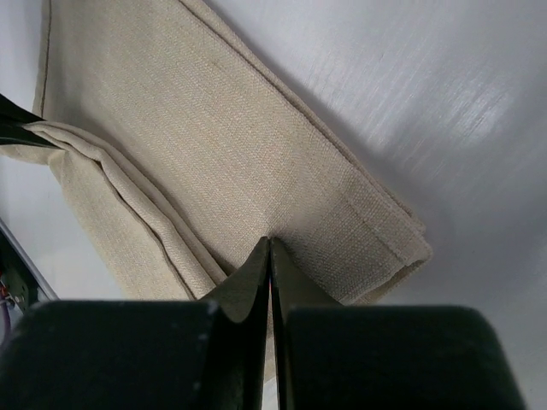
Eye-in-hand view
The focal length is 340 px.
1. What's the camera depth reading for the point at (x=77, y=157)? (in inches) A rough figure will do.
Around 9 in.
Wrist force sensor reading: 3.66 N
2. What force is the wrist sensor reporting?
The wrist sensor is reporting 3.66 N.
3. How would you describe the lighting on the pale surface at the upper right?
Soft, with a glossy reflection
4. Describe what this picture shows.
A folded beige cloth lies on a shiny, pale grey surface, with dark gripper fingers at the bottom of the view and another dark tip pinching the cloth at the left.
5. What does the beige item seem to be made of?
It seems to be made of woven fabric.
